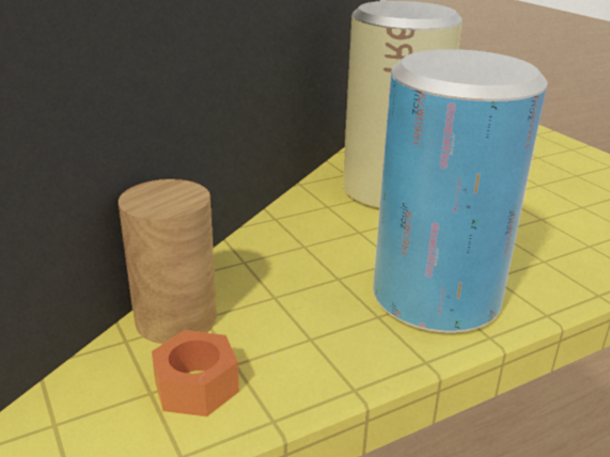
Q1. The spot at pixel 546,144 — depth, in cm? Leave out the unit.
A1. 53.4

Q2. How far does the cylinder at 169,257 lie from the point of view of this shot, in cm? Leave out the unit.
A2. 27.8

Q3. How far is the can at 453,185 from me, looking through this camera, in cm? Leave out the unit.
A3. 26.9

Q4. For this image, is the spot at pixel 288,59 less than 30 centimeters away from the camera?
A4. No

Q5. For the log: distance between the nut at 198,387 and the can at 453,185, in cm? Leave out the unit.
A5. 13.2

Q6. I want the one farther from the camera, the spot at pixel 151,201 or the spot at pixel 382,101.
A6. spot at pixel 382,101

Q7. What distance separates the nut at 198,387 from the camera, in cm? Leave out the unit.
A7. 25.4

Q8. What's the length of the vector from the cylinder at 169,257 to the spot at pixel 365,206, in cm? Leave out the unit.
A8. 18.1

